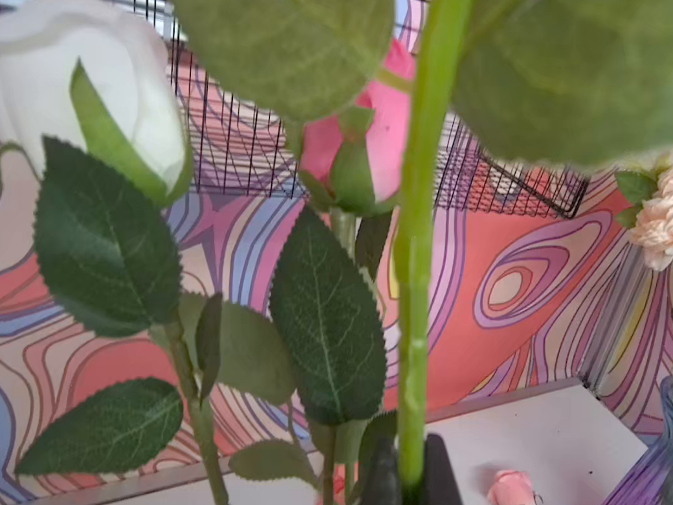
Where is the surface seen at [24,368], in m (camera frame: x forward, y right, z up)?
(0.464, -0.286, -0.098)

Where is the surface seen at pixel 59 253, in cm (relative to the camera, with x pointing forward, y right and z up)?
(12.2, -6.8, 0.1)

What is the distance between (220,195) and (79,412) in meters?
0.323

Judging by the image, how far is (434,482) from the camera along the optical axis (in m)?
0.077

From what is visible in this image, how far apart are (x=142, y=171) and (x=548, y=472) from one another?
0.649 meters

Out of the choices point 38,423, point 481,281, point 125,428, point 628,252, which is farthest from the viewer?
point 628,252

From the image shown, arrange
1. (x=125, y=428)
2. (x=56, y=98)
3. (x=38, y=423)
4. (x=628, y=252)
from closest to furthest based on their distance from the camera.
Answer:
(x=56, y=98) < (x=125, y=428) < (x=38, y=423) < (x=628, y=252)

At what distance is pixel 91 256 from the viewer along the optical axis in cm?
12.2

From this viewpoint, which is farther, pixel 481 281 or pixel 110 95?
pixel 481 281

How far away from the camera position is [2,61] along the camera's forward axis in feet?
0.363

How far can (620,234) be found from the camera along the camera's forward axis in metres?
0.676

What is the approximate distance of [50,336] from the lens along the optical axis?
0.459m

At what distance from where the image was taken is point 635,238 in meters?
0.411

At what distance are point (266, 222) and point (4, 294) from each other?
23.0cm

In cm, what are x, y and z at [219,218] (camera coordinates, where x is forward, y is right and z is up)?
(46.3, -11.4, 3.4)

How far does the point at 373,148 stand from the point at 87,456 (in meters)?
0.125

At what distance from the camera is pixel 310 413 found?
0.166 meters

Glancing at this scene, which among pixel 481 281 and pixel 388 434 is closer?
pixel 388 434

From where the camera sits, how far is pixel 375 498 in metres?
0.078

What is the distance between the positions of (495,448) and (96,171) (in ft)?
2.098

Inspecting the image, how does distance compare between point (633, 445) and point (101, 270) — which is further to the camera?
point (633, 445)

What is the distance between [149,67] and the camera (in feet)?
0.397

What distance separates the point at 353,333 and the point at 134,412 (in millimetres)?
72
